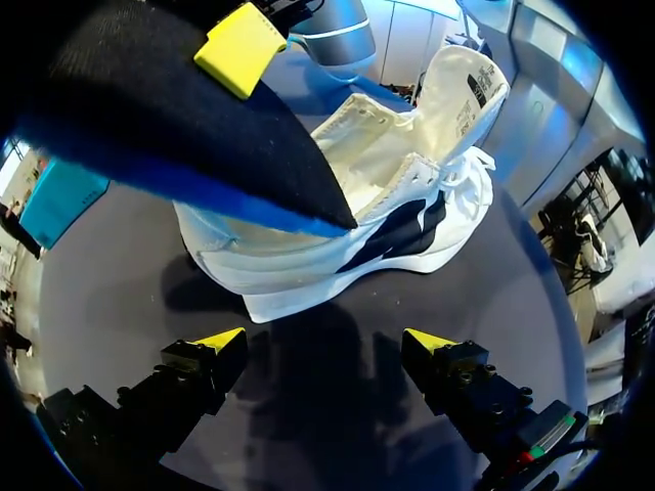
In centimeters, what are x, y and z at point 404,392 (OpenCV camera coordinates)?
(6.3, 11.4, 13.8)

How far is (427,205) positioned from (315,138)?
8.3cm

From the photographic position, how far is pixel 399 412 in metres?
0.130

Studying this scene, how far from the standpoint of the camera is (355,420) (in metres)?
0.128

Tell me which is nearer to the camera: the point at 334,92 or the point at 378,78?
the point at 334,92

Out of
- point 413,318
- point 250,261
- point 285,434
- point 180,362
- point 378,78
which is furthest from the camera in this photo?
point 378,78

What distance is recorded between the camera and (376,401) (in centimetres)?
13.6

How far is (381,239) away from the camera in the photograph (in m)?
0.123

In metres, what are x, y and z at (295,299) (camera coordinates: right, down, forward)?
(-0.022, 0.035, 0.154)

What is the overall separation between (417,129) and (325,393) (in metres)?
0.207

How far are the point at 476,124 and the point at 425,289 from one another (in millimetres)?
147

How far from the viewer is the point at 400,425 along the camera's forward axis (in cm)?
12.4

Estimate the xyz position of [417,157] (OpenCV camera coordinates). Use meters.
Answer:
(0.042, -0.043, 0.086)

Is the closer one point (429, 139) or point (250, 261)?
point (250, 261)

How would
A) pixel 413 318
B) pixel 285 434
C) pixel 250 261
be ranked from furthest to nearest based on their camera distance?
pixel 413 318 > pixel 285 434 > pixel 250 261

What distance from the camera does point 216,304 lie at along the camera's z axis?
0.550 ft

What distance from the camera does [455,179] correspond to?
0.116 m

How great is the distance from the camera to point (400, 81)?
1931mm

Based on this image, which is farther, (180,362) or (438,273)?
(438,273)

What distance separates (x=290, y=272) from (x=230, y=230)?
3.8 cm

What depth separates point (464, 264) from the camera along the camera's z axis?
19.1 cm

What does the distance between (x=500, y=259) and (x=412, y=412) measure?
0.194m

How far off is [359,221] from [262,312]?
102 millimetres
